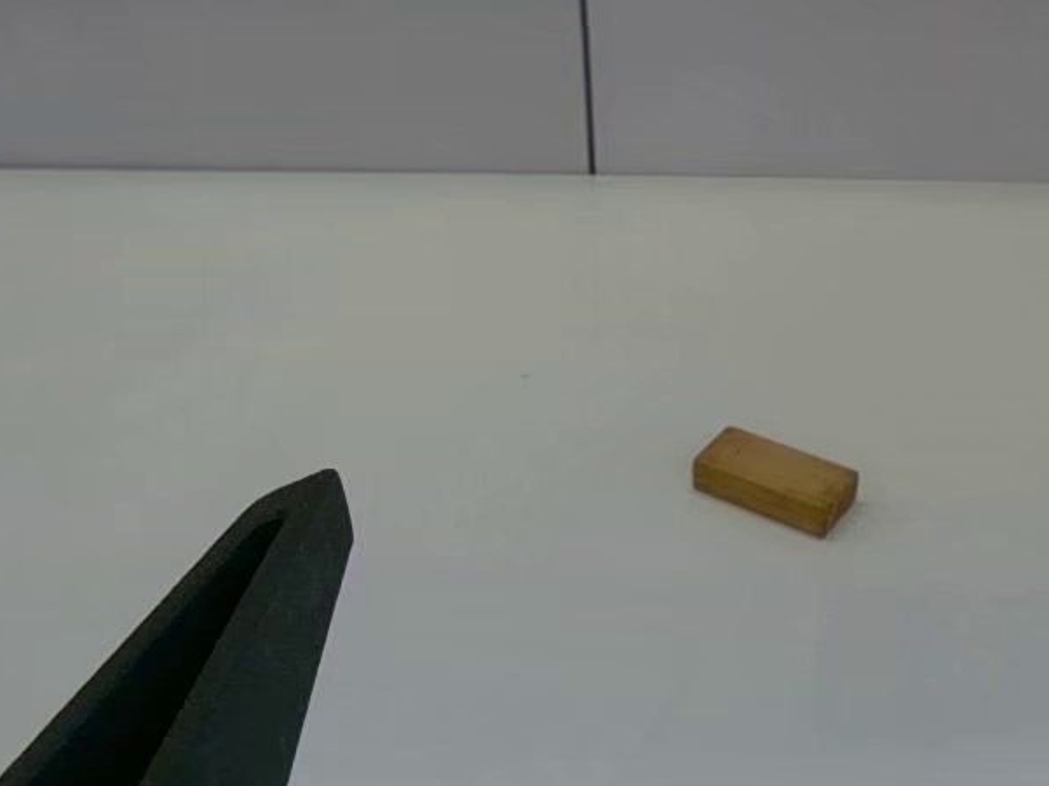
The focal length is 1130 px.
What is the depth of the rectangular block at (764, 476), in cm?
45.5
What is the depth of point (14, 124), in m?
0.677
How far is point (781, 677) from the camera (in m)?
0.371
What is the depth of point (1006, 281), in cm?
59.7
